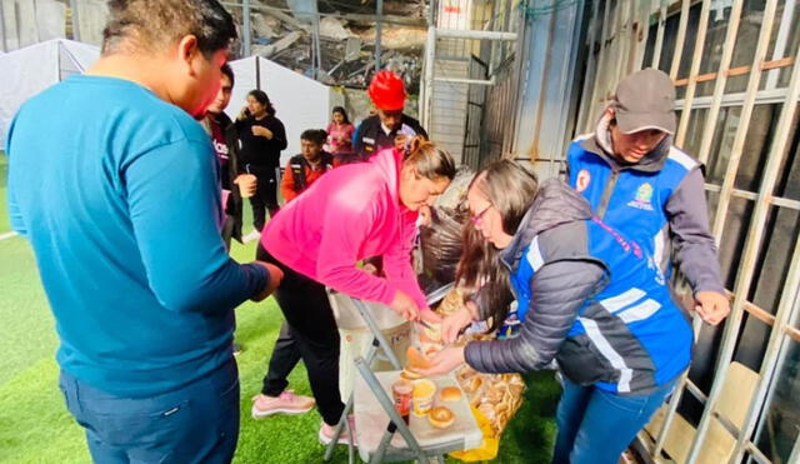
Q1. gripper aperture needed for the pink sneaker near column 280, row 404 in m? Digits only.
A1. 0.08

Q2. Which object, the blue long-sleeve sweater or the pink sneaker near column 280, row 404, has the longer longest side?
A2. blue long-sleeve sweater

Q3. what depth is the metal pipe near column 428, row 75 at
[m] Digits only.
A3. 3.60

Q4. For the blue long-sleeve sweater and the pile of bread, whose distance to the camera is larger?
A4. pile of bread

